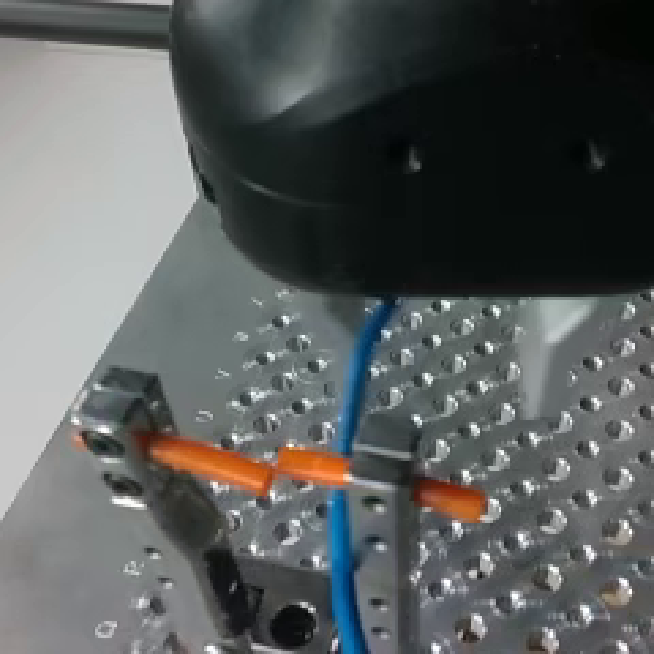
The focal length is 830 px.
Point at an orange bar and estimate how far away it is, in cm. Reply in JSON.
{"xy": [194, 456], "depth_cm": 8.2}
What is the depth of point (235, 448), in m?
0.284
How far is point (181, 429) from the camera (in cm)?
29.1
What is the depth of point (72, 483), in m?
0.279
